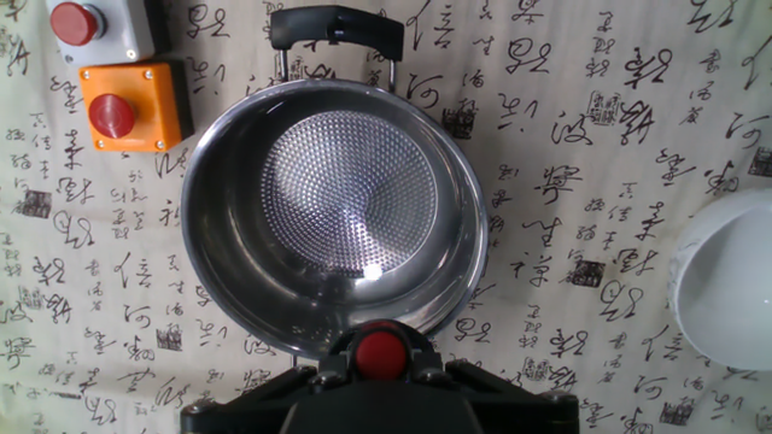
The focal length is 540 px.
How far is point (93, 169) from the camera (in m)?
0.59
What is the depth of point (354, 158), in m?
0.56
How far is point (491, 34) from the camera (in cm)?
50.6
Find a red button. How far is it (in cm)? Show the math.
Location: (111, 112)
Edge pixels: (97, 130), (125, 102)
Apparent size = √((125 − 97)² + (130 − 102)²) = 40 px
Real size ≈ 3.7 cm
Distance from the camera = focal length × real size / apparent size = 540 × 3.7 / 40 = 50.0 cm
